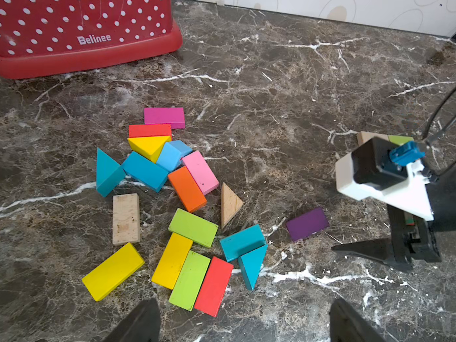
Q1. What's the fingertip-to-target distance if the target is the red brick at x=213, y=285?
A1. 7.7 inches

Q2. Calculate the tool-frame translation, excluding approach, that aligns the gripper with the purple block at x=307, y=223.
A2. 4.0 inches to the right, 4.5 inches down

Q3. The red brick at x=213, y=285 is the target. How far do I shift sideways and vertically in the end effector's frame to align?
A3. 1.4 inches to the left, 5.5 inches down

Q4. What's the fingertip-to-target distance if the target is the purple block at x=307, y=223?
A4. 10.5 inches

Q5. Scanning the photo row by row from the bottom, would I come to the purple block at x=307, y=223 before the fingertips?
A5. no

